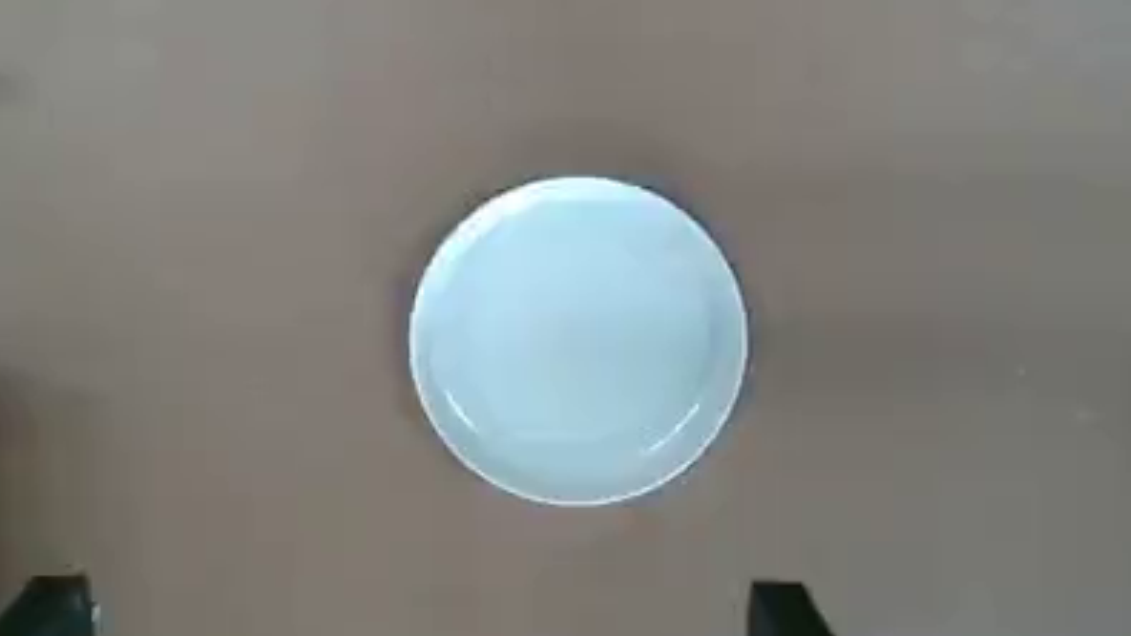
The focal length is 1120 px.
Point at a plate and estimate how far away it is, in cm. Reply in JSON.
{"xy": [579, 319], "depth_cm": 61.9}
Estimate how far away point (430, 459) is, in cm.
64.0
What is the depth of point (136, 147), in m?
0.619
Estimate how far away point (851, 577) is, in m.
0.644
